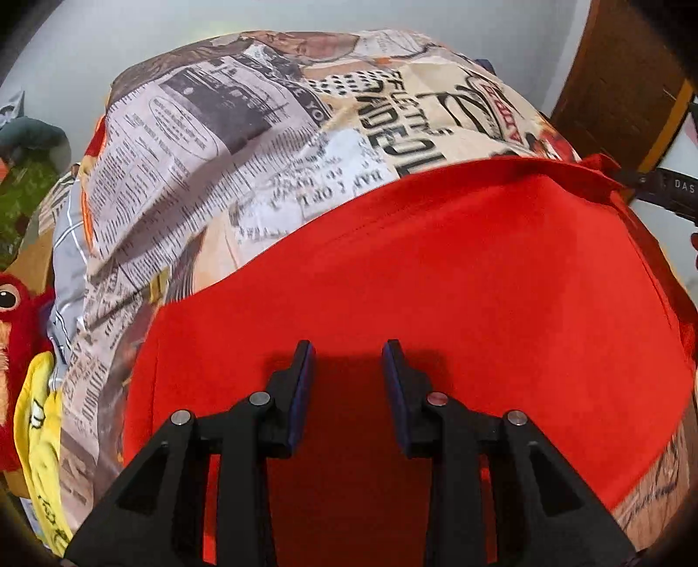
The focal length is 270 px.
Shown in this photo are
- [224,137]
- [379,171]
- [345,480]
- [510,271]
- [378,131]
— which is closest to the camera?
[345,480]

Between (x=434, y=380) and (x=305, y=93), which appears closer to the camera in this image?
(x=434, y=380)

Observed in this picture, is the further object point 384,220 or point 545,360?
point 384,220

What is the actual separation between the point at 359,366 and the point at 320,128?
24.7 cm

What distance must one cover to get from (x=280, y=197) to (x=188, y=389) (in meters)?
0.142

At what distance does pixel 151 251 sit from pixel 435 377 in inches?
10.72

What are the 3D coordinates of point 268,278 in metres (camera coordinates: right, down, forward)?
(-0.048, -0.002, 0.153)

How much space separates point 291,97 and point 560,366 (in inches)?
13.58

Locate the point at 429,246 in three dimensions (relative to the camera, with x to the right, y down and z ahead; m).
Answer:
(0.043, -0.019, 0.139)

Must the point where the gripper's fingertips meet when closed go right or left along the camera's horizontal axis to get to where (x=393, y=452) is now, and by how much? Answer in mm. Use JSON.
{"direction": "right", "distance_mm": 18}

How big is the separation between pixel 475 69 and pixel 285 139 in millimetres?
351

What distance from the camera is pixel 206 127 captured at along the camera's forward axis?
0.205 m

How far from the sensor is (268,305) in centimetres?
14.3

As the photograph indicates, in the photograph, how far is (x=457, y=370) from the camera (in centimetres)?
10.7

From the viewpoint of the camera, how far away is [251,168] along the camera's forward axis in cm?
24.1

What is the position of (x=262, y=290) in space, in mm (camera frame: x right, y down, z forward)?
(-50, 5, 149)

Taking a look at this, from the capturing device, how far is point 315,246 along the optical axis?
0.154 m

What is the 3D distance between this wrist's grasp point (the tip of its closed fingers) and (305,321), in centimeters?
2.6

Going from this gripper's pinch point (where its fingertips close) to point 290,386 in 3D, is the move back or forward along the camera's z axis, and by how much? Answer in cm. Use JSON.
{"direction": "back", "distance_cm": 4.4}

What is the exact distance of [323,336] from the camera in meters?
0.127

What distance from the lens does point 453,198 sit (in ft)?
0.488

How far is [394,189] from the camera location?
5.79 inches

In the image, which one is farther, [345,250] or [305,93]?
[305,93]

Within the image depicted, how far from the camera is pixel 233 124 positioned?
216mm

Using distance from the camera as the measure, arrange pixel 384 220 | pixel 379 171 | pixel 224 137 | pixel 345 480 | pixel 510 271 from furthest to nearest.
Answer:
pixel 224 137 → pixel 379 171 → pixel 384 220 → pixel 510 271 → pixel 345 480

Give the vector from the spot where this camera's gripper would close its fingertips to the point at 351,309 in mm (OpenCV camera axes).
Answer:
(2, -21, 1)

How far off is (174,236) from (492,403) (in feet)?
0.955
